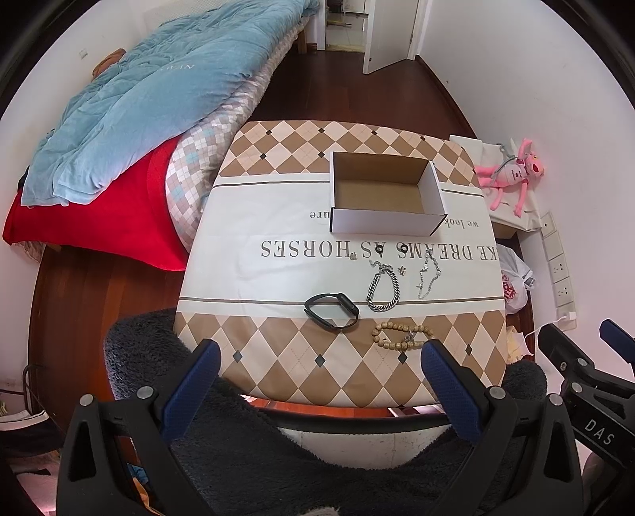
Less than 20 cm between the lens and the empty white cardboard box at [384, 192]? no
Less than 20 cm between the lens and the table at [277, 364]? no
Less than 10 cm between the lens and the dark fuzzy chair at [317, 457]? no
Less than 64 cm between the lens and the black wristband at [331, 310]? yes
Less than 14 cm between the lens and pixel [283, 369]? no
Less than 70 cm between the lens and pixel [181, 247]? yes
